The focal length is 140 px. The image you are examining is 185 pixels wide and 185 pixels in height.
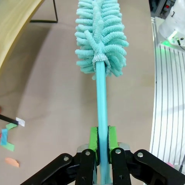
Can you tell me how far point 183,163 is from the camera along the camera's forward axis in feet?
1.443

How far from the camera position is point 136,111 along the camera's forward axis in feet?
1.297

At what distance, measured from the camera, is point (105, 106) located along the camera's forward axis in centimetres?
13.6

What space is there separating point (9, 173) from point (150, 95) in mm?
499

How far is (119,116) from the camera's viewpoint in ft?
1.276

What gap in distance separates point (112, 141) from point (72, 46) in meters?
0.410

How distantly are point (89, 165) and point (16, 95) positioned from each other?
391mm

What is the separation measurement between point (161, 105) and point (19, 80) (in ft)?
1.823

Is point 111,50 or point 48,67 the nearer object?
point 111,50

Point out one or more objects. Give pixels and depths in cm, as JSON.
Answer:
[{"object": "duster handle", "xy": [102, 100], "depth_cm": 13.7}]

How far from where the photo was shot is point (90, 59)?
0.156 metres

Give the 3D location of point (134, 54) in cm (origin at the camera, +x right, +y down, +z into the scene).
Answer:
(14.5, -13.3, 46.2)

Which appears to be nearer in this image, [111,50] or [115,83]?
[111,50]

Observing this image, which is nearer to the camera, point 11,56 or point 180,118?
point 11,56

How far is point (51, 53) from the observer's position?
45.1cm

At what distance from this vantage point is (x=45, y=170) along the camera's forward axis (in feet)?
0.279

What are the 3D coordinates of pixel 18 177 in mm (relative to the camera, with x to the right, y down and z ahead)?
(-216, 246, 314)

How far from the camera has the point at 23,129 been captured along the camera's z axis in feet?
1.192
